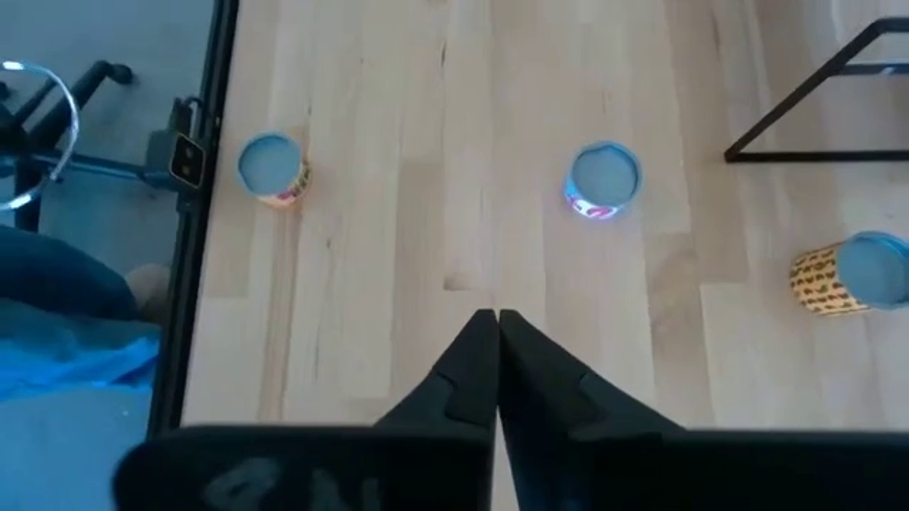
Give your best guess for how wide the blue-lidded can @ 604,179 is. ~7.3 centimetres.
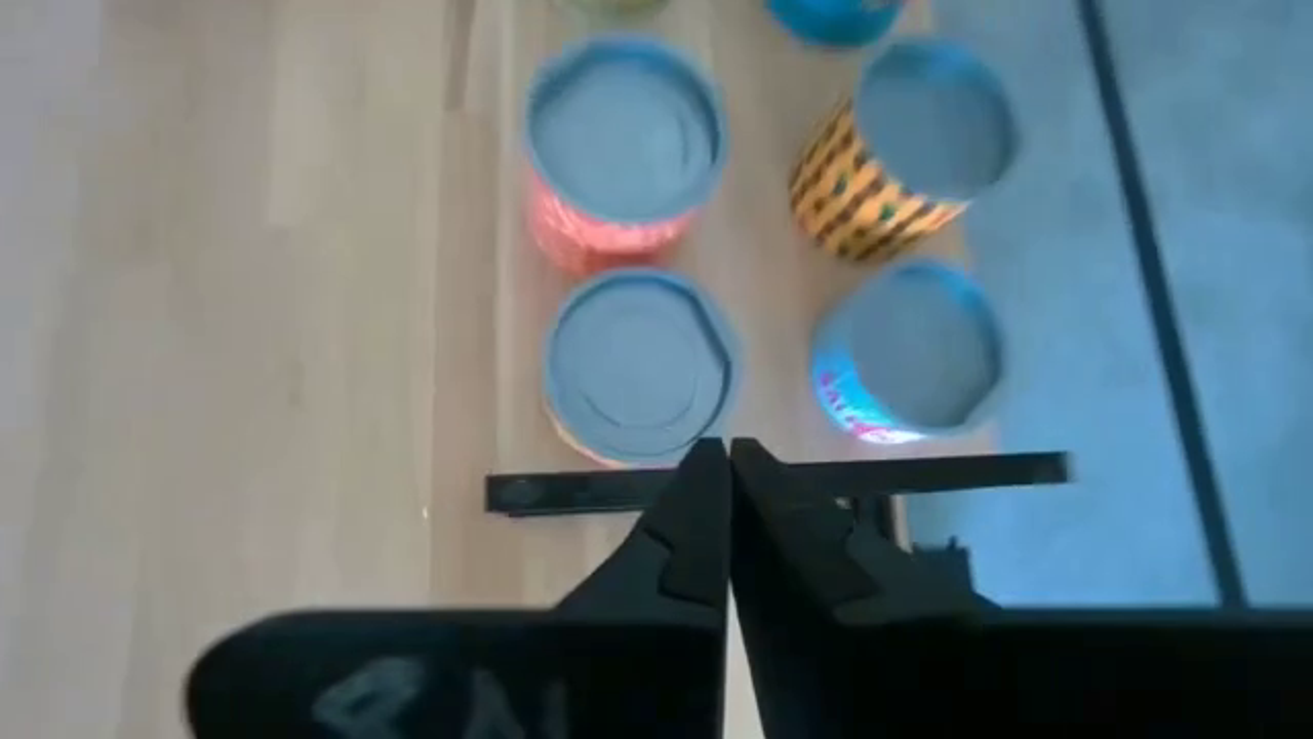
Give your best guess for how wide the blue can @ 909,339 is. ~6.8 centimetres.
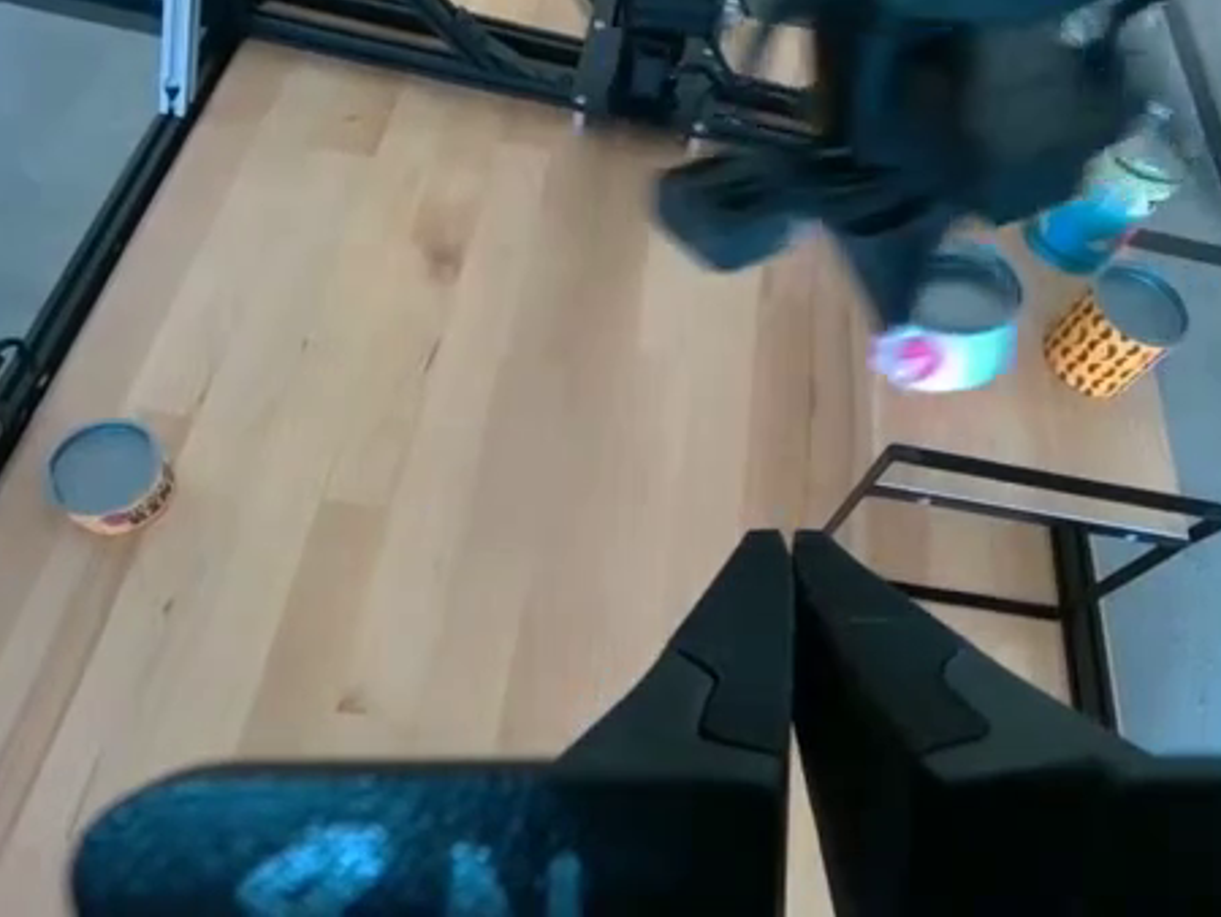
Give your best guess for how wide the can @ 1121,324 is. ~5.6 centimetres.
